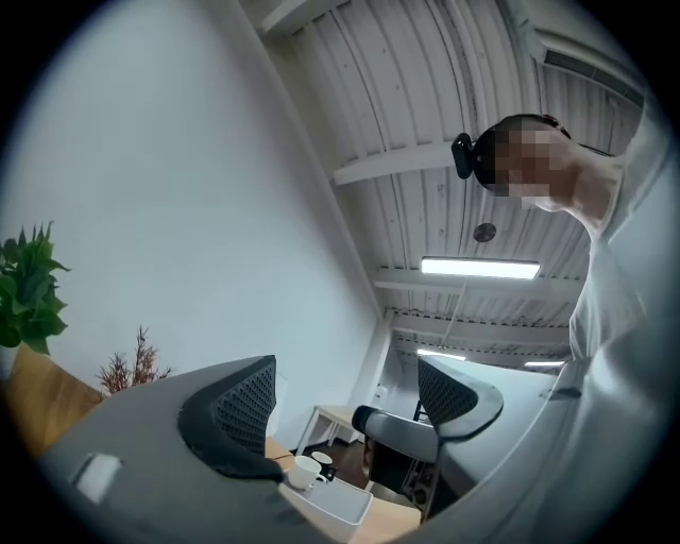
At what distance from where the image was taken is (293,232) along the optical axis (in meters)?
1.348

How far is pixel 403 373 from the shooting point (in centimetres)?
358.7

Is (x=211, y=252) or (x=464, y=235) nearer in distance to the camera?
(x=211, y=252)

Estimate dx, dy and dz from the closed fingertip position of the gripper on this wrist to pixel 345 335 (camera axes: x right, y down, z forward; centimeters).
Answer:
(3.5, 82.4, 205.2)

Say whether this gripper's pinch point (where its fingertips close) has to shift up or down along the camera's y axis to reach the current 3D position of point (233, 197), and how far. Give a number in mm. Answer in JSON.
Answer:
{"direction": "up", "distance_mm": 557}

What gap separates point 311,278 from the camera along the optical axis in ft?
5.150

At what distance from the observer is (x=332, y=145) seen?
4.699ft

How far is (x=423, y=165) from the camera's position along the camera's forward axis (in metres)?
1.063

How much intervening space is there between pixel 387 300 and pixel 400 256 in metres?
1.276

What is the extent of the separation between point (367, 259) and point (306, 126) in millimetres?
1763

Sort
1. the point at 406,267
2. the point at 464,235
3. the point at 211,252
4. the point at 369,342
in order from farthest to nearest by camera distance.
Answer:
the point at 369,342 > the point at 406,267 > the point at 464,235 > the point at 211,252

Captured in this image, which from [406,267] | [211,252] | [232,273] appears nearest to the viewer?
[211,252]

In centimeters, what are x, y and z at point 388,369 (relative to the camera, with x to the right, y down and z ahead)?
(116.0, 246.3, 365.2)

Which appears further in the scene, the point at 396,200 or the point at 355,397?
the point at 355,397

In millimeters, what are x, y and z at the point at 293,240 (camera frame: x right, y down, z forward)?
(-428, -281, 1352)

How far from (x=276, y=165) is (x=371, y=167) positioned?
805mm

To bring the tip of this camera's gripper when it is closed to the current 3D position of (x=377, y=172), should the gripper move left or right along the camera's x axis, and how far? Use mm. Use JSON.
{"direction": "right", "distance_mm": 298}

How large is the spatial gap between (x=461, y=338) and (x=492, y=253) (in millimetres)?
1891

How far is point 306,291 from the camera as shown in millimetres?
1506

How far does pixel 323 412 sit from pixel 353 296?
156.2 centimetres

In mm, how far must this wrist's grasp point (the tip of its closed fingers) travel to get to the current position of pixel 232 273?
1092

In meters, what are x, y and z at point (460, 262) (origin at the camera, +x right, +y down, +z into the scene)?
(1.061, -0.089, 1.256)

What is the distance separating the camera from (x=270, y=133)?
101.5cm

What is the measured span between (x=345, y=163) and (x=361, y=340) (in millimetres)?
2625

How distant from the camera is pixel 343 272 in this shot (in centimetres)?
206.6

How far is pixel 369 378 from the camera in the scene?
8.278 feet

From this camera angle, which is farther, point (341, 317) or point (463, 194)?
point (341, 317)
